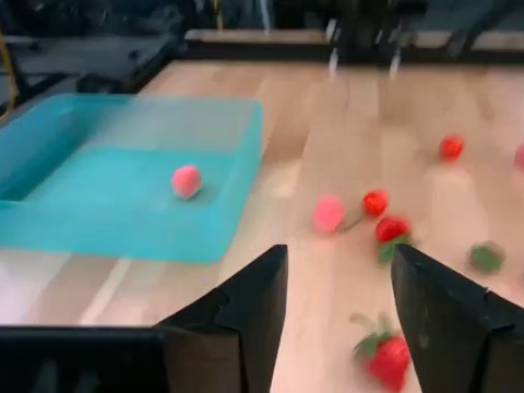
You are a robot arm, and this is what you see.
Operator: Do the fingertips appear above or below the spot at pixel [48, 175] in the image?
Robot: below
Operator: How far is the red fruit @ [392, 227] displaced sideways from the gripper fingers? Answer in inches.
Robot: right 2.3in
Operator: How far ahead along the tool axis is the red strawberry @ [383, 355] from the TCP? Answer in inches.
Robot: 2.9in
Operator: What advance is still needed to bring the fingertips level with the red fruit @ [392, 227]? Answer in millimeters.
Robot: 173mm
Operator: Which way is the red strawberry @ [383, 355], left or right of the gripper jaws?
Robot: right
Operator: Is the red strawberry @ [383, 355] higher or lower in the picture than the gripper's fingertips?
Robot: lower
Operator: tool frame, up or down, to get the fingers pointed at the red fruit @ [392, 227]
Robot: down
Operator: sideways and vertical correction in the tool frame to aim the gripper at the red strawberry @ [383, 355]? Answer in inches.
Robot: right 1.4in; down 4.2in
